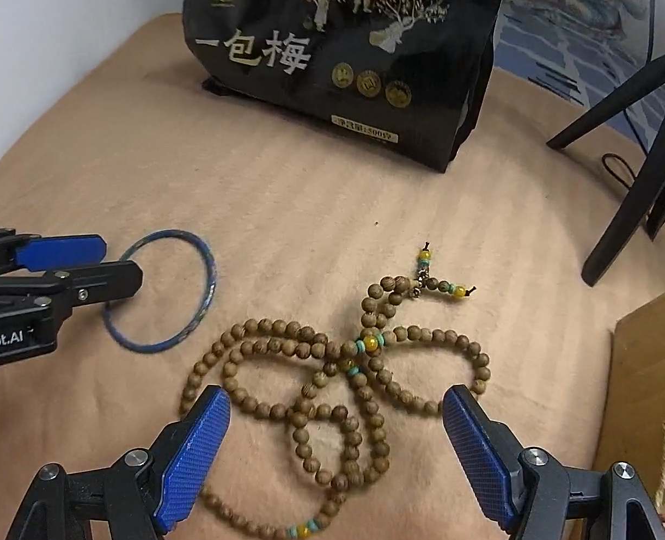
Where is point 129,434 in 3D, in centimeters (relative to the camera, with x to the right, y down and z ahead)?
(-9.9, 7.7, 12.6)

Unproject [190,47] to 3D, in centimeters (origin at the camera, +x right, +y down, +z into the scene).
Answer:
(-12.1, -19.5, 22.4)

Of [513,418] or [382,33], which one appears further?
[382,33]

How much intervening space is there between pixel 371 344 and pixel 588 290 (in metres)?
0.145

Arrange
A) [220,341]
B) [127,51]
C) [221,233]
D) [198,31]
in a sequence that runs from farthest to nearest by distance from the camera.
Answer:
1. [127,51]
2. [198,31]
3. [221,233]
4. [220,341]

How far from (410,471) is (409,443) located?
12 mm

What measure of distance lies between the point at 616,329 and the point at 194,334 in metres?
0.236

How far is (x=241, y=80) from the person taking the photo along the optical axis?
226mm

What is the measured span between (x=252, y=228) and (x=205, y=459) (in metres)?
0.126

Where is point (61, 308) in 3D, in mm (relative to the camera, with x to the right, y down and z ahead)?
(-109, 12, 101)

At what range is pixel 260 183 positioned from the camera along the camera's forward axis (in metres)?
0.197

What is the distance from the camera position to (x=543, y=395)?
133 mm

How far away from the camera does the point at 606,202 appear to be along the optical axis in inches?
7.91

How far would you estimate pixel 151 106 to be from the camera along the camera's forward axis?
0.830 ft

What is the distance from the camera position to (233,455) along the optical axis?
0.405ft

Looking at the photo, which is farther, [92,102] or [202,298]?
[92,102]

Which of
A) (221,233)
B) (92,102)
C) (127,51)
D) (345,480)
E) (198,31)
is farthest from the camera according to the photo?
(127,51)

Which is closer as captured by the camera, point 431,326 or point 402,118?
point 431,326

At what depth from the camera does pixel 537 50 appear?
0.387 meters

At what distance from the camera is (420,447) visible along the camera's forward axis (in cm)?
12.5

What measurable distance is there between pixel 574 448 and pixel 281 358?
155 millimetres

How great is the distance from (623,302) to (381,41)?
0.221 meters

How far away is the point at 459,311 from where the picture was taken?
0.156m
